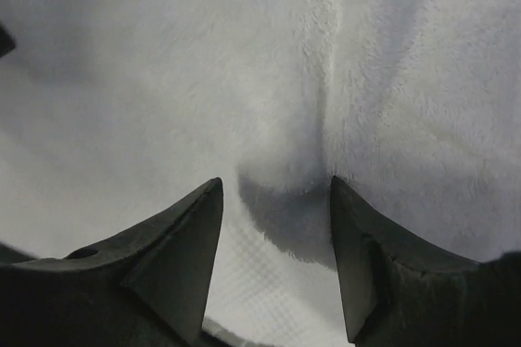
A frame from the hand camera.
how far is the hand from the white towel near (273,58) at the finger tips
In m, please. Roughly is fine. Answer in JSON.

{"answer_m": 0.05}

